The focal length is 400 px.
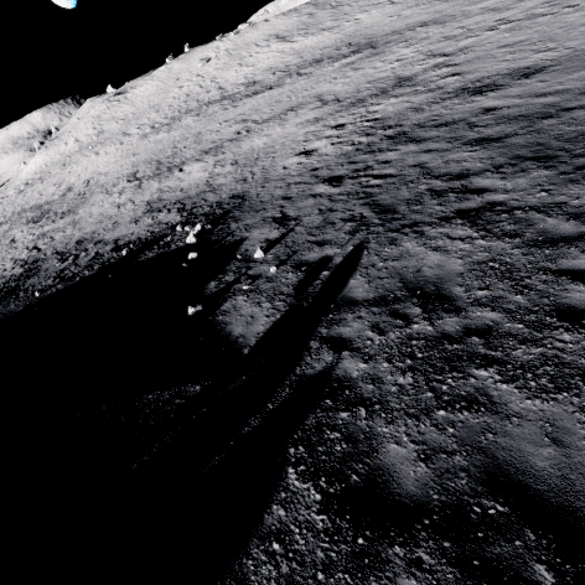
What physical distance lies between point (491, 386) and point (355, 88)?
2525cm

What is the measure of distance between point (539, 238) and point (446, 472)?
5.14 m

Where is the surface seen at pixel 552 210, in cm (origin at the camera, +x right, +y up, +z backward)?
(539, 172, -792)

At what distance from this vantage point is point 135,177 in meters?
34.0

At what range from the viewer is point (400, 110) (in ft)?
60.5

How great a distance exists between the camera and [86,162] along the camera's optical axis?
51.0 metres

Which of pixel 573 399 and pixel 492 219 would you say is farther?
pixel 492 219

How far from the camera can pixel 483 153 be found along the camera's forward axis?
1136 centimetres

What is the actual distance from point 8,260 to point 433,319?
109ft

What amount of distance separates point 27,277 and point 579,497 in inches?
973

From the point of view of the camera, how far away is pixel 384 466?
15.8 ft

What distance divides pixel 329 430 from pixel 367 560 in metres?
1.70

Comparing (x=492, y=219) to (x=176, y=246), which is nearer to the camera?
(x=492, y=219)

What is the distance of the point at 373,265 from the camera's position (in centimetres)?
868

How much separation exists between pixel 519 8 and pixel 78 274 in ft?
98.9

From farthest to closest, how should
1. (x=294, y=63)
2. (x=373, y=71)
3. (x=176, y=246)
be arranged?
(x=294, y=63) > (x=373, y=71) > (x=176, y=246)

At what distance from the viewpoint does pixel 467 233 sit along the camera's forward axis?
329 inches

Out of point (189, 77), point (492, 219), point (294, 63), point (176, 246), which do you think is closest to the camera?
point (492, 219)

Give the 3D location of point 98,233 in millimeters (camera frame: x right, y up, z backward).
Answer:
(-11340, 3524, -23699)

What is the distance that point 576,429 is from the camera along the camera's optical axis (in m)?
4.35

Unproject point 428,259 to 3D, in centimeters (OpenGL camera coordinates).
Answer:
(284, 70, -813)

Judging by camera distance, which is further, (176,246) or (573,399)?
(176,246)

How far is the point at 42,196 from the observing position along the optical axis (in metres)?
49.0
